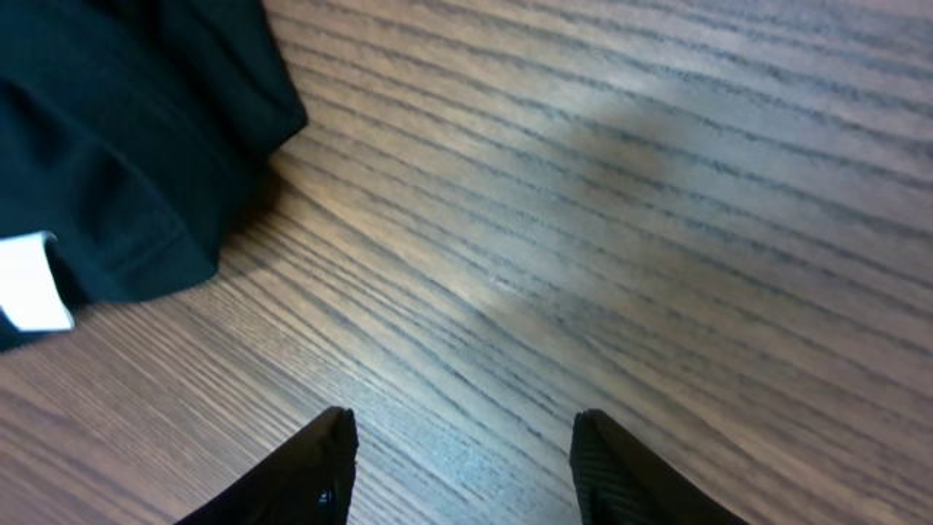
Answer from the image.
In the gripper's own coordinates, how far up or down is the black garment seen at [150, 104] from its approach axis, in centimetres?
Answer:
The gripper's vertical error to the black garment seen at [150, 104], expressed in its own frame, is 5.5 cm up.
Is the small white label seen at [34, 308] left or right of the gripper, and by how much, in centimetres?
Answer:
Roughly 16.2 cm to the left for the small white label seen at [34, 308].
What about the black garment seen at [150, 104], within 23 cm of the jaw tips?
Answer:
yes
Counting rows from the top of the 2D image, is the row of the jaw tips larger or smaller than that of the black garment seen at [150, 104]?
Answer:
The row number is larger for the jaw tips.
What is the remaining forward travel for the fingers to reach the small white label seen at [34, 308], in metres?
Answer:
Still 0.080 m.
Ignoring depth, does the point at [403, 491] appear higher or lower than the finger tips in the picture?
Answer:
In the picture, the point at [403, 491] appears lower than the finger tips.
